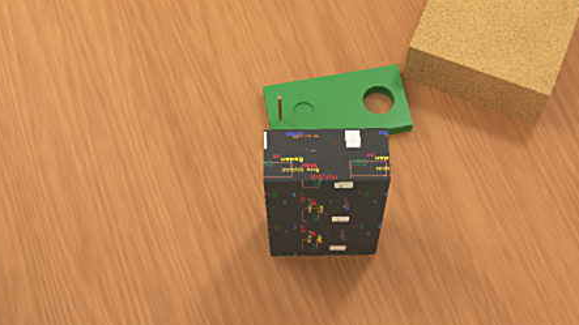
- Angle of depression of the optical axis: 66°
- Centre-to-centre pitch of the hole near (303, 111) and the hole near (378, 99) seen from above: 0.10 m
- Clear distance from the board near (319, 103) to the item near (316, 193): 0.08 m
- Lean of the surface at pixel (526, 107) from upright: 0°
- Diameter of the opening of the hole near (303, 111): 0.03 m
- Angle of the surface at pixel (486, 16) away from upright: 90°
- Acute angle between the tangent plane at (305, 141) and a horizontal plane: 0°
